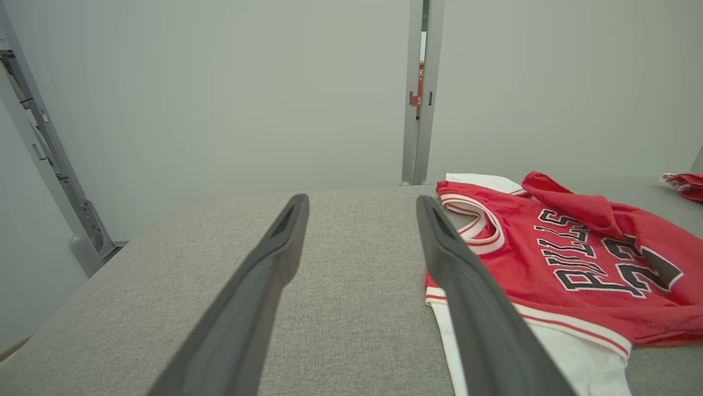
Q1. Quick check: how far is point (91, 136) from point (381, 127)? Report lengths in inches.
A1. 32.1 inches

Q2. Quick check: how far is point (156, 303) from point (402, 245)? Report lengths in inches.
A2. 11.1 inches

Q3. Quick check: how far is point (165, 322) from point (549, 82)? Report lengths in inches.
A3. 37.3 inches

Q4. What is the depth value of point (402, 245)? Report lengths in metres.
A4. 0.331 metres

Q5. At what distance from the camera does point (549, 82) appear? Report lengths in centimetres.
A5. 71.1 centimetres

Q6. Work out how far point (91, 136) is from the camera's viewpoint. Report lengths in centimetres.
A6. 71.5 centimetres

